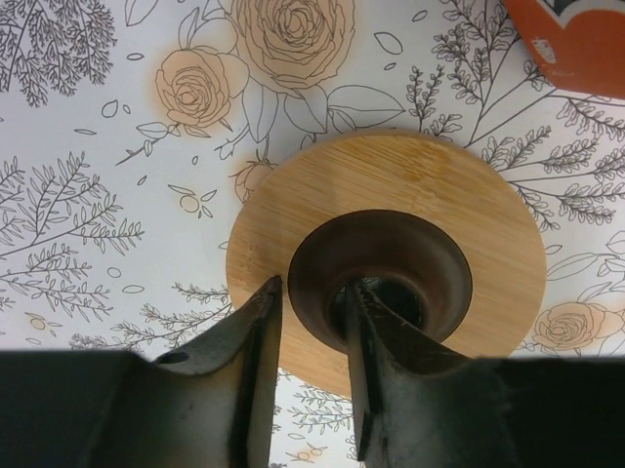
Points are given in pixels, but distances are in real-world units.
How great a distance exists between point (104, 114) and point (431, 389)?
14.7cm

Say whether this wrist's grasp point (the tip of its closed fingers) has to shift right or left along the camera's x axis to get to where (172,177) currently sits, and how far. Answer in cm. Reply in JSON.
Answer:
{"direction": "left", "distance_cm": 5.5}

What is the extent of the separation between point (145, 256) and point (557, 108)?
0.17 m

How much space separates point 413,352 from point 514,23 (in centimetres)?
10.1

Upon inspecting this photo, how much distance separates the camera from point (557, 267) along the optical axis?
14.8 centimetres

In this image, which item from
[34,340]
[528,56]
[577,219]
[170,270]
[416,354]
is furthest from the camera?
[34,340]

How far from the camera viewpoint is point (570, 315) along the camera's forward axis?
6.18 inches

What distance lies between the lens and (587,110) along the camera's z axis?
122 millimetres

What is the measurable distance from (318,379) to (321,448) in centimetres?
6.9

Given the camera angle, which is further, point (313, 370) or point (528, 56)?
point (313, 370)

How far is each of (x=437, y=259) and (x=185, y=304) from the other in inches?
4.53

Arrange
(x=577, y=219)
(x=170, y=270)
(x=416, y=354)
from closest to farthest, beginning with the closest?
(x=416, y=354)
(x=577, y=219)
(x=170, y=270)

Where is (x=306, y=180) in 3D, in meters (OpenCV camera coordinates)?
(-0.004, -0.019, 0.131)

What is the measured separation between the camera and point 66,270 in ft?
0.58

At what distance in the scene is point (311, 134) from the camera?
0.14m

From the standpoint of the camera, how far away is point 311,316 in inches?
5.90

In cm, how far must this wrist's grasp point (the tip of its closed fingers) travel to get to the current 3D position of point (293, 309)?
1.4

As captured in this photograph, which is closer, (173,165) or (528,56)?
(528,56)

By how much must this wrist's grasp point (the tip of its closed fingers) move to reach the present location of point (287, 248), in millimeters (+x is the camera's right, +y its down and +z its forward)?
(-9, -15, -5)

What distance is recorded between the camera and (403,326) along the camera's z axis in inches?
3.72

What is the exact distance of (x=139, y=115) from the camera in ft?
0.46

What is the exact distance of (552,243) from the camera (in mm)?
144

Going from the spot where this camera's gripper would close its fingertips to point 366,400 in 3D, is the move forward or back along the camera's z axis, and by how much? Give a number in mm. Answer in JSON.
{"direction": "back", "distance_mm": 69}

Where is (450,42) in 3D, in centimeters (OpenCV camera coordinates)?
(4.1, -6.0, 11.7)

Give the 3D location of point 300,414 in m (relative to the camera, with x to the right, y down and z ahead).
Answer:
(-0.010, 0.096, 0.204)

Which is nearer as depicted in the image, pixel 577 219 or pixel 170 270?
pixel 577 219

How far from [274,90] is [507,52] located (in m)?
0.07
